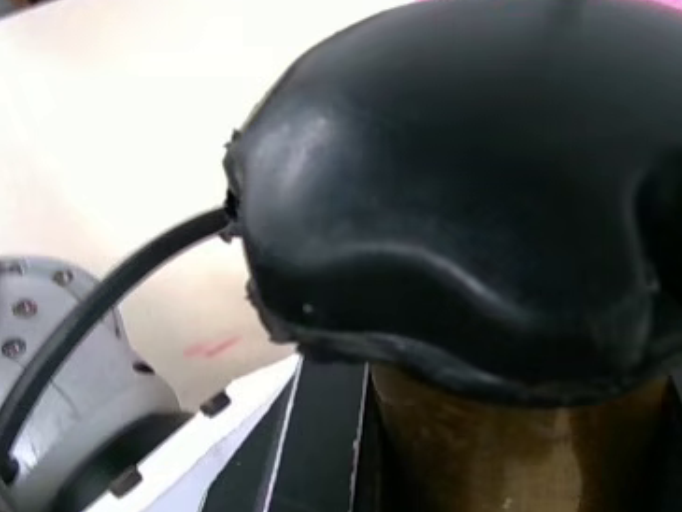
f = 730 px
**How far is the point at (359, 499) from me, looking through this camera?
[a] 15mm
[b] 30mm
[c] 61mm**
c

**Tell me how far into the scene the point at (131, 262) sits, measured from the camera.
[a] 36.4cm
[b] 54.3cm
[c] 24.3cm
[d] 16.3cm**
d

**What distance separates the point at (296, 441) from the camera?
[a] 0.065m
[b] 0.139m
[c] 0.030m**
a

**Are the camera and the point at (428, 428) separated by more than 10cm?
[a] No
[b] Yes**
a

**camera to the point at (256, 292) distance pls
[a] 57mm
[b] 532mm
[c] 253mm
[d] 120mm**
a

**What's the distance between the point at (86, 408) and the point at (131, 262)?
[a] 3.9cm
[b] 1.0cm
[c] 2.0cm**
a

